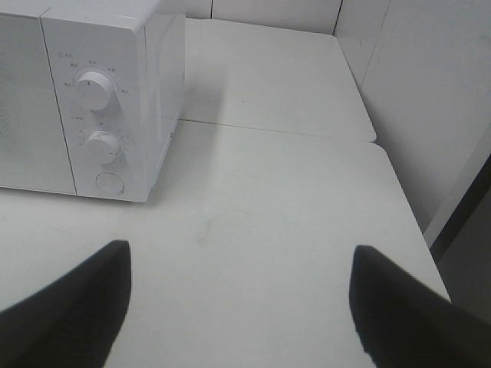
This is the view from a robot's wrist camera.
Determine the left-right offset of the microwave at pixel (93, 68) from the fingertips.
That's 152 millimetres to the left.
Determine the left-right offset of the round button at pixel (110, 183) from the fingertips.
That's 167 millimetres to the left.
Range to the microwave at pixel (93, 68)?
Its depth is about 401 millimetres.
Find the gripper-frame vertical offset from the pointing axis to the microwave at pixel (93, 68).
Estimate: 27 millimetres up.
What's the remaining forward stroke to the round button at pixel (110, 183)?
I'd say 358 millimetres.
